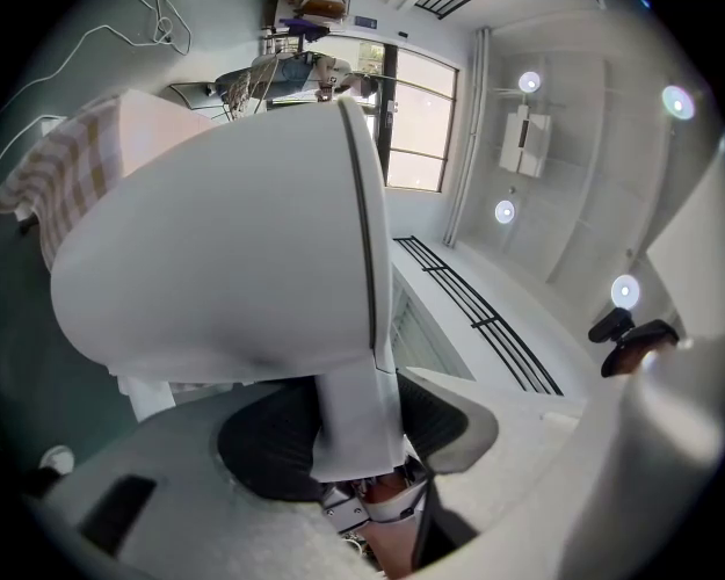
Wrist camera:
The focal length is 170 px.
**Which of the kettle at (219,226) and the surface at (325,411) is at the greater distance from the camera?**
the surface at (325,411)

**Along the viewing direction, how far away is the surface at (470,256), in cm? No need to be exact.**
~429 centimetres

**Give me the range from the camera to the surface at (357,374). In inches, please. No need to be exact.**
~3 inches

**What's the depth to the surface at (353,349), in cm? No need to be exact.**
~7 centimetres

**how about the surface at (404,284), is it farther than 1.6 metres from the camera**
yes

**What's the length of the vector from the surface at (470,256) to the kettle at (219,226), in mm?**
~5252 millimetres

